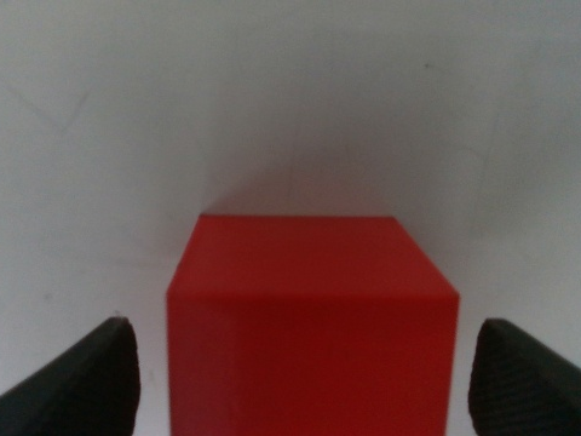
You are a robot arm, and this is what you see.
measured depth of the spot at column 335, row 291: 88 mm
distant one of the spot at column 467, row 231, the spot at column 202, row 395: The spot at column 467, row 231
spatial distance the spot at column 128, row 139 to the spot at column 493, row 395: 95 mm
